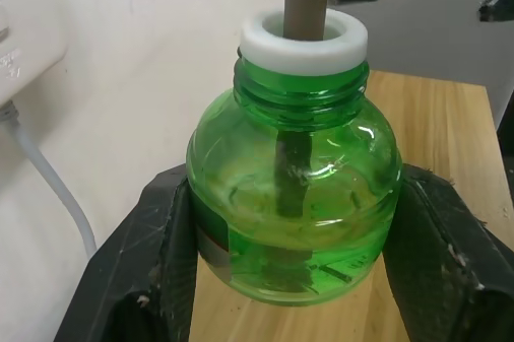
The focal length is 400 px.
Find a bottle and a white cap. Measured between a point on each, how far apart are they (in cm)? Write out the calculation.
Bottle: pixel (293, 158), depth: about 7.0 cm
White cap: pixel (340, 52), depth: about 6.2 cm
Gap across the image: about 1.8 cm
Depth gap = 7.0 - 6.2 = 0.8 cm
Total distance = sqrt(gap across the image^2 + depth gap^2) = sqrt(1.8^2 + 0.8^2) = 2.0 cm
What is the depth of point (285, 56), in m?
0.062
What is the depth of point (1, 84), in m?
0.179
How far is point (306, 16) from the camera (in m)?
0.065
